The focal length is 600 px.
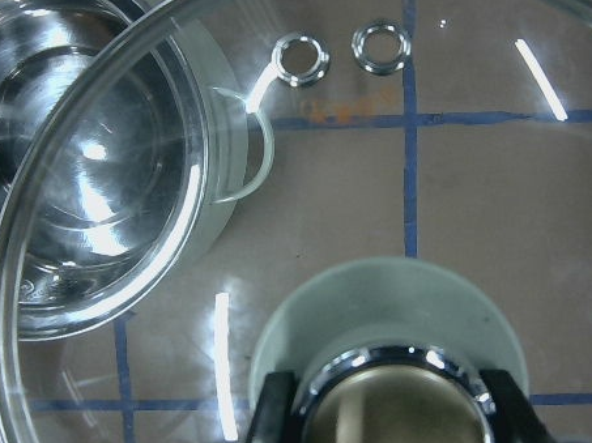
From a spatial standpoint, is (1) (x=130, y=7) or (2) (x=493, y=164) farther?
(2) (x=493, y=164)

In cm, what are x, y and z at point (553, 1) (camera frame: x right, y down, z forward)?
(8.1, -6.9, 18.0)

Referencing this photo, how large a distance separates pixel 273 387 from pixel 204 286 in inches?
14.69

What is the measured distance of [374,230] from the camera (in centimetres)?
49.1

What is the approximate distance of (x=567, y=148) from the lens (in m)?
0.46

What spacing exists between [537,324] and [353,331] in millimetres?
391

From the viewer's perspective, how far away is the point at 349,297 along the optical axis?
0.16 meters

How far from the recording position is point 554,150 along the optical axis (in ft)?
1.52

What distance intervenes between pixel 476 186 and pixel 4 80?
36.8 cm

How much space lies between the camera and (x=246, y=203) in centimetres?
49.5

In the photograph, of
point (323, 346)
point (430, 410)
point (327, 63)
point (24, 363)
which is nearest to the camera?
point (430, 410)

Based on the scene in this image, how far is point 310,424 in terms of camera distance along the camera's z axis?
0.14m

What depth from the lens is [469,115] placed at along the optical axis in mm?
464

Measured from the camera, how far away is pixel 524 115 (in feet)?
1.51

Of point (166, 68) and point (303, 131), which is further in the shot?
point (303, 131)

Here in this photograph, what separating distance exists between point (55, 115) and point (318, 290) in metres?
0.10

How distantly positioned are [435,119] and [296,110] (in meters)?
0.11

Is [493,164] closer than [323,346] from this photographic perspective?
No

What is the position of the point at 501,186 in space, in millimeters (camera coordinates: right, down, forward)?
(164, -28, 473)

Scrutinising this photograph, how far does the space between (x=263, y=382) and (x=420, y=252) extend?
34.7cm

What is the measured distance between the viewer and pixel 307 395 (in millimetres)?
139

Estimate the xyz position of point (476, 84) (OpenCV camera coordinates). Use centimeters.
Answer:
(14.1, -10.7, 45.9)

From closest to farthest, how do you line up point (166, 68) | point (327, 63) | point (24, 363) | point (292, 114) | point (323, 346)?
1. point (323, 346)
2. point (24, 363)
3. point (166, 68)
4. point (327, 63)
5. point (292, 114)
